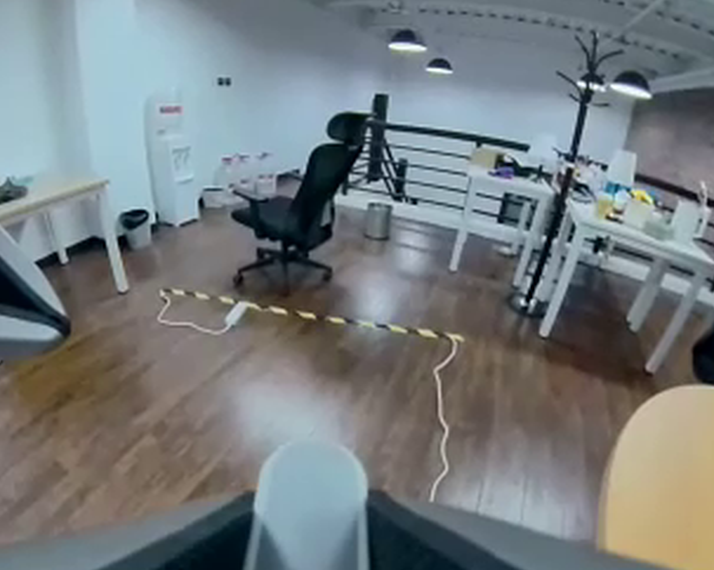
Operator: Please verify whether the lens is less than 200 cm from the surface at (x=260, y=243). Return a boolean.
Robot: False
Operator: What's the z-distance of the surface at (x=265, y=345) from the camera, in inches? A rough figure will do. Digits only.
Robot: 68
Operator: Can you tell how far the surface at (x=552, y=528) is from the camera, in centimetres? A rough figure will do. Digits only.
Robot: 102
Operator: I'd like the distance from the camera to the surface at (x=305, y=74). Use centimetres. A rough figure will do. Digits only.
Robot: 460
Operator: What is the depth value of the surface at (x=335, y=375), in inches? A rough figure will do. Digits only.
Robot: 63
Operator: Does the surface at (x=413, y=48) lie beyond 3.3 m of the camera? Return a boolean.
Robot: True
